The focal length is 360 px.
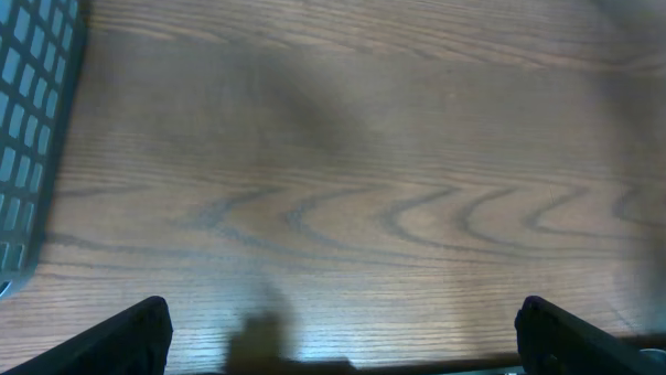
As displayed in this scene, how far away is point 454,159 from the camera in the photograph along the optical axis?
17.97 inches

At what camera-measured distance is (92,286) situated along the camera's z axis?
0.356 m

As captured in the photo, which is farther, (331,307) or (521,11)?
(521,11)

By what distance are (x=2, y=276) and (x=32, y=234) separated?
0.054 meters

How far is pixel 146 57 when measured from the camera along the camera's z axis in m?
0.413

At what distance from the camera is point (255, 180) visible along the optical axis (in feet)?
1.332

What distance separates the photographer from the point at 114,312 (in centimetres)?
35.4

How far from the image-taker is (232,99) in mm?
420

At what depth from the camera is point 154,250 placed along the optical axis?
1.222ft

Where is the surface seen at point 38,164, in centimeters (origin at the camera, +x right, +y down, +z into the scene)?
(-27.4, -2.1, 33.5)

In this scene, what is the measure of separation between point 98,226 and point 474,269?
0.421 m

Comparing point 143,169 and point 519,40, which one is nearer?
point 143,169

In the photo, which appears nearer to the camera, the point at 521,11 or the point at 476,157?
the point at 476,157

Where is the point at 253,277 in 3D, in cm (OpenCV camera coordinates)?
(-8.5, 9.6, 38.4)

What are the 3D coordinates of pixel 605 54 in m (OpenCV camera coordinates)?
(0.420, -0.204, 0.539)

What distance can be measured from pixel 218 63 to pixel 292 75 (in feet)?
0.288

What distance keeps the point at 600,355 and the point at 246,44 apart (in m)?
0.454

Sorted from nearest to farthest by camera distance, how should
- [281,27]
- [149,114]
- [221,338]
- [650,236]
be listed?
[221,338]
[149,114]
[281,27]
[650,236]

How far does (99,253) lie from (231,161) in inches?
6.30

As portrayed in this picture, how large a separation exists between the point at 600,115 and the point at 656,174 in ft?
0.391

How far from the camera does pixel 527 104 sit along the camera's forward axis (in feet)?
1.622

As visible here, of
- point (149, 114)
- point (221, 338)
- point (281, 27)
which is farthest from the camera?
point (281, 27)

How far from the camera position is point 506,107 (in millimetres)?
487
